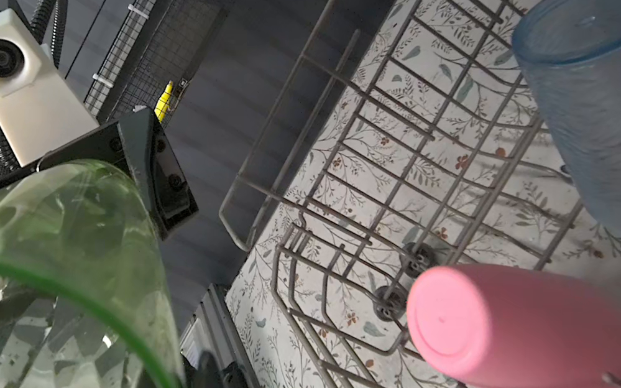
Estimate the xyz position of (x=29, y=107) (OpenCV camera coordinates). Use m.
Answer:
(-0.148, -0.041, 0.189)

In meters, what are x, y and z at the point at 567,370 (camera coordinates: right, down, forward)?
(0.132, 0.087, 0.295)

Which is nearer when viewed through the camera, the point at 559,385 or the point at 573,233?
the point at 559,385

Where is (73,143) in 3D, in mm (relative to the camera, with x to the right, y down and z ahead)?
(-122, -23, 193)

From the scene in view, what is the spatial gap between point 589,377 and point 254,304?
484 mm

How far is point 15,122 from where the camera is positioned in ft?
0.618

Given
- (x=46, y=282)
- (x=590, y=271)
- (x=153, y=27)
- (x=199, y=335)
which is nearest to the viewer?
(x=46, y=282)

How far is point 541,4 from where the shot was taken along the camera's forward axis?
0.953 ft

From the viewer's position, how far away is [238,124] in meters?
0.776

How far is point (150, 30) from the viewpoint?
631 millimetres

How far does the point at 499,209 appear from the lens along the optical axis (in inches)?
18.71

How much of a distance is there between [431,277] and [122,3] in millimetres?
593

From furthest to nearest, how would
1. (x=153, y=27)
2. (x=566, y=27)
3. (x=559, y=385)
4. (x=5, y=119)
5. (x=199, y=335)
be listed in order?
(x=199, y=335)
(x=153, y=27)
(x=559, y=385)
(x=566, y=27)
(x=5, y=119)

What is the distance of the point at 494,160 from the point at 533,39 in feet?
0.755

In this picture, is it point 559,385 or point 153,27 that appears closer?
point 559,385

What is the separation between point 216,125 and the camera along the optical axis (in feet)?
2.479

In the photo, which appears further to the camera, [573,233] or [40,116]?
[573,233]

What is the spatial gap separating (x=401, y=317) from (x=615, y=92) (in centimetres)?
30.1

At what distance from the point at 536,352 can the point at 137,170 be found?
23.8 cm

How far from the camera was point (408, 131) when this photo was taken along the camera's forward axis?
608 mm

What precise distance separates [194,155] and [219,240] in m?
0.172

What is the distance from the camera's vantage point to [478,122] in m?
0.530

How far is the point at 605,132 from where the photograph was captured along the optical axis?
286mm
